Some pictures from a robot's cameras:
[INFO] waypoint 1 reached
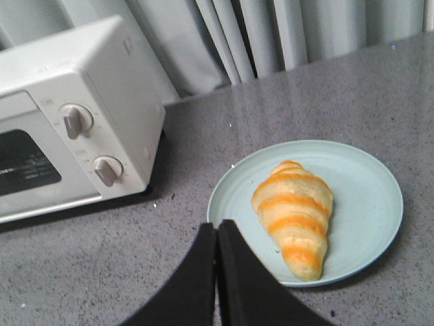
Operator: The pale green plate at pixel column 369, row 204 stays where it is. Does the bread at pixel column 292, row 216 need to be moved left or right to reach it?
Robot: Right.
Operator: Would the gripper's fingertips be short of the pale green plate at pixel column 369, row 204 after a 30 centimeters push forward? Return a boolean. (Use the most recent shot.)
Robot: False
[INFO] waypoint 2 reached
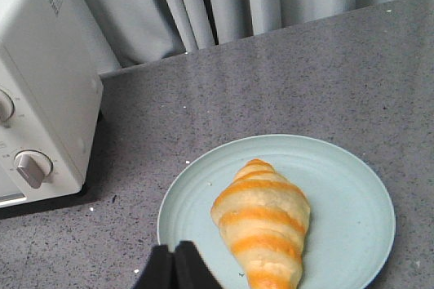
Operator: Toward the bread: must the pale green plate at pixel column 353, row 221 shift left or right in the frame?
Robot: Left.
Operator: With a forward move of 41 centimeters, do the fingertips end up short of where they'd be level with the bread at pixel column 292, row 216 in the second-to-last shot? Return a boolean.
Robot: False
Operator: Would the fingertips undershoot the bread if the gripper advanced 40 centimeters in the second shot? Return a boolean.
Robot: False
